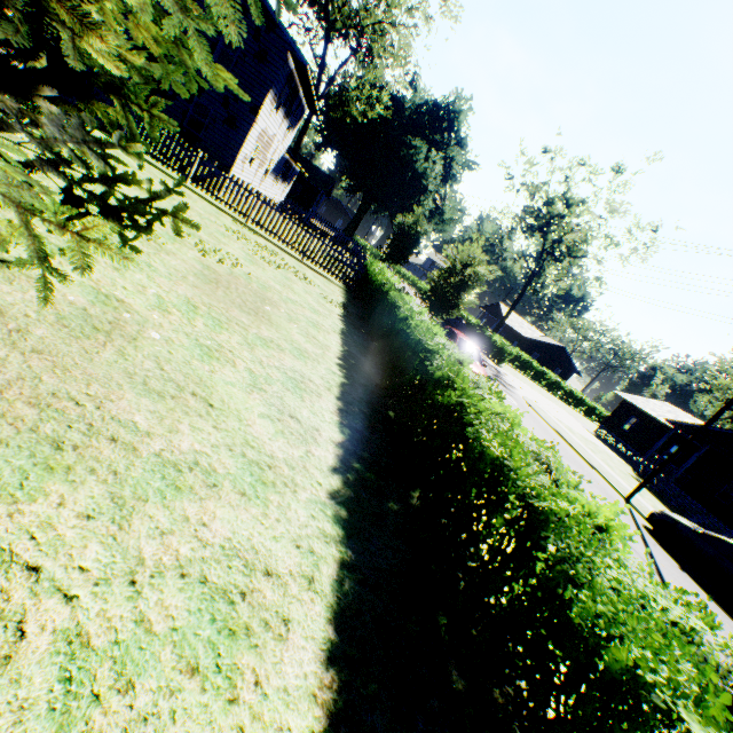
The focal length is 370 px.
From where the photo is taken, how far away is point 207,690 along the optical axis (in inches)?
85.0

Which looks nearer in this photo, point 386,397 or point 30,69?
point 30,69

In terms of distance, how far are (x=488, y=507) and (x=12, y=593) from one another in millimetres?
3603

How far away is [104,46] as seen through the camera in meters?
2.12

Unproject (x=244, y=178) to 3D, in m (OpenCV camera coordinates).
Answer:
(-7.80, -12.04, 23.42)

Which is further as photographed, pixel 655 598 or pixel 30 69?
pixel 30 69

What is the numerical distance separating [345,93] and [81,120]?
45.0 meters

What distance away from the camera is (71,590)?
2.17 m

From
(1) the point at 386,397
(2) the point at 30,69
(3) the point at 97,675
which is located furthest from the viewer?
(1) the point at 386,397

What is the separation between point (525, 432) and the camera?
16.9 feet

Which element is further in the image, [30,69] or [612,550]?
[30,69]

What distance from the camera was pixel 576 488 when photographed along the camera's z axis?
391cm

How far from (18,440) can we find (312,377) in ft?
14.7

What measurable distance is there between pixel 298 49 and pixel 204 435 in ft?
72.5

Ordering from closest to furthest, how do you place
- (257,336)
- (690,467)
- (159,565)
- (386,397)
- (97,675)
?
1. (97,675)
2. (159,565)
3. (257,336)
4. (386,397)
5. (690,467)

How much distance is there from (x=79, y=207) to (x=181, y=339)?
2.02 meters

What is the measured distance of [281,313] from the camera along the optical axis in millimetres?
9133

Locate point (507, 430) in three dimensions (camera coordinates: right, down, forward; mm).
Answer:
(1676, 753, 4344)

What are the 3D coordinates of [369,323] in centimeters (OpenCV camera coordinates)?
(11, -163, 1392)

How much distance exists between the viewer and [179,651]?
223 cm

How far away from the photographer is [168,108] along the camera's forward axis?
63.8 ft

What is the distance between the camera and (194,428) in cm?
391

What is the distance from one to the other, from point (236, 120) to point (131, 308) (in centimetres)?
1957
